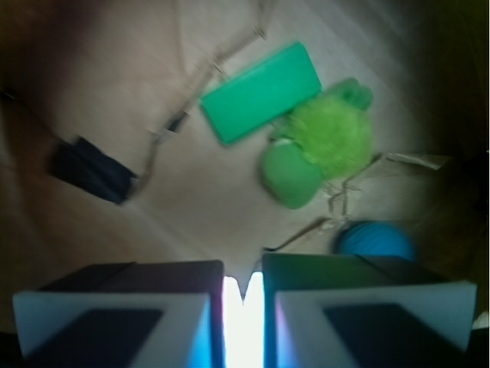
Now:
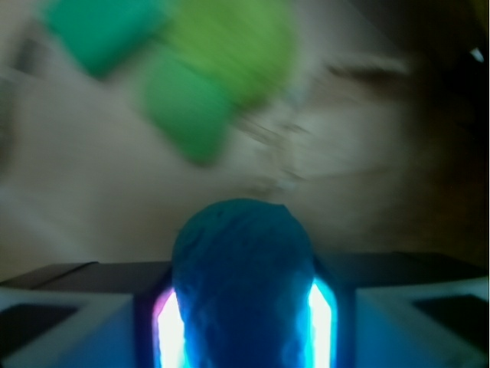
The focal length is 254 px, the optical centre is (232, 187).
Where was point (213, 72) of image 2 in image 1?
[320, 165]
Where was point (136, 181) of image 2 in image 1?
[238, 212]
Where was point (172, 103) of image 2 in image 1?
[290, 180]
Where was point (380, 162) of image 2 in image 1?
[410, 217]
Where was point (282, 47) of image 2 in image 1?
[364, 154]
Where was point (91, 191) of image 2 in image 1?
[205, 216]
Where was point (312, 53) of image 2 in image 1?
[375, 140]
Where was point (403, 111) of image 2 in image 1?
[431, 185]
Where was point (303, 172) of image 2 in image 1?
[356, 218]
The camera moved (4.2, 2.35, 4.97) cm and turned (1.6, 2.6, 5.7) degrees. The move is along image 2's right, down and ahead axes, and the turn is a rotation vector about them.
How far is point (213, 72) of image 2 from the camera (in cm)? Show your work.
Match in image 1: (320, 165)
Lens distortion: small
Without the rotation = (320, 165) rotated by (-1.6, -2.6, -5.7) degrees = (305, 164)
Disparity in x = 305 - 213 = 92 px
Pixels from centre = 305 - 232 = 73 px
Depth = (focal length * move right - pixels from centre * move ahead) / disparity = (254 * 4.2 - 73 * 4.97) / 92 = (1066.8 - 362.81) / 92 = 703.99 / 92 = 7.7 cm
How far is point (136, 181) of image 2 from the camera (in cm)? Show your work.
Match in image 1: (238, 212)
Lens distortion: small
Without the rotation = (238, 212) rotated by (-1.6, -2.6, -5.7) degrees = (229, 219)
Disparity in x = 229 - 136 = 93 px
Pixels from centre = 229 - 232 = -3 px
Depth = (focal length * move right - pixels from centre * move ahead) / disparity = (254 * 4.2 - (-3) * 4.97) / 93 = (1066.8 - (-14.91)) / 93 = 1081.71 / 93 = 11.6 cm
